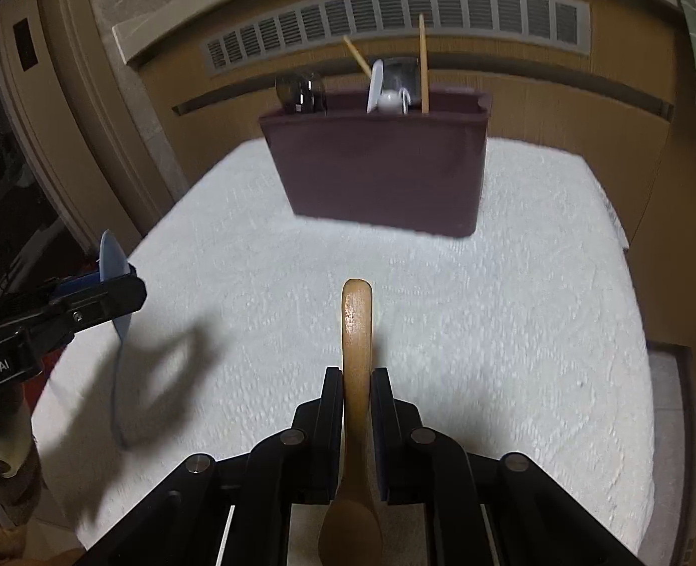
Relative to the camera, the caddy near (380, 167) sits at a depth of 22.0 centimetres.
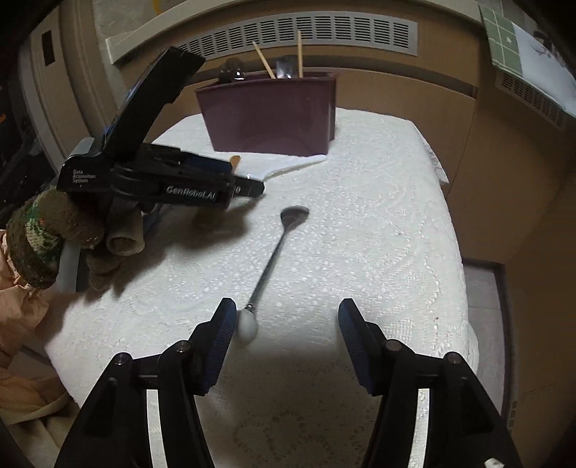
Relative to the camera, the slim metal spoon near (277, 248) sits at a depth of 18.1 centimetres.
